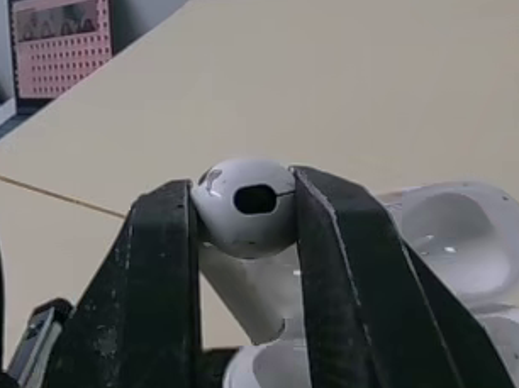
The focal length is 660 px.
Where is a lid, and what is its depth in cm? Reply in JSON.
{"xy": [474, 234], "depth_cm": 10.0}
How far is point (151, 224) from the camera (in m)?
0.081
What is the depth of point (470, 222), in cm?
10.0
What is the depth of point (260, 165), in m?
0.100
